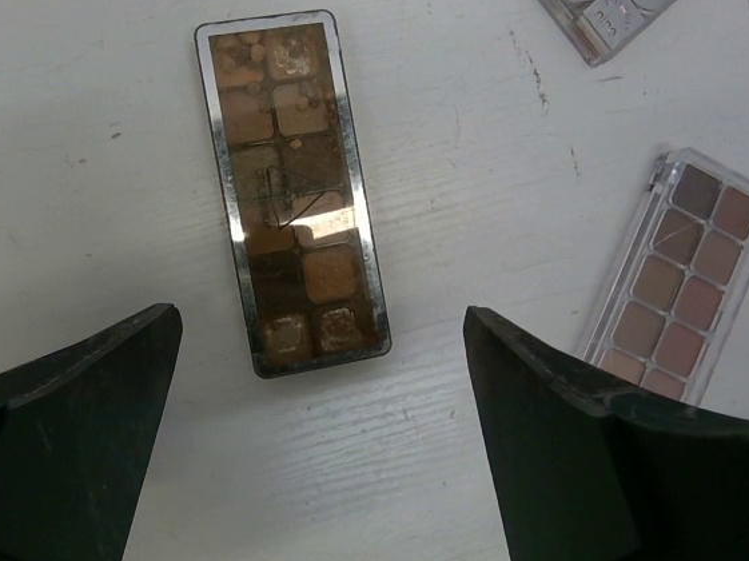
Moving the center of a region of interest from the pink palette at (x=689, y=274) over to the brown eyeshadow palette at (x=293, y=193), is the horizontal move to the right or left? left
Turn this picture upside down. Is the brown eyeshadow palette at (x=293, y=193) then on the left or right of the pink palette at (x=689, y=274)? right
